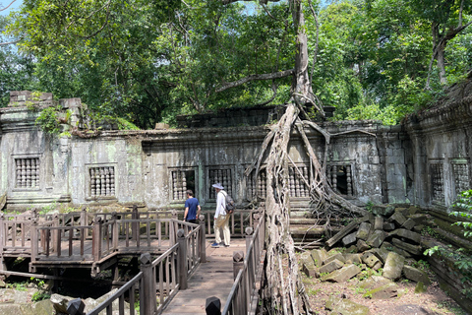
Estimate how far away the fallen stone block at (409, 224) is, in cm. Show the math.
Opposite edges: (413, 219), (405, 228)
Real span ≈ 28.7 cm
Span in pixels = √((413 − 405)² + (228 − 219)²) = 12 px
Focal length ≈ 320 px
Depth = focal length × real span / span in pixels = 320 × 28.7 / 12 = 765.3 cm
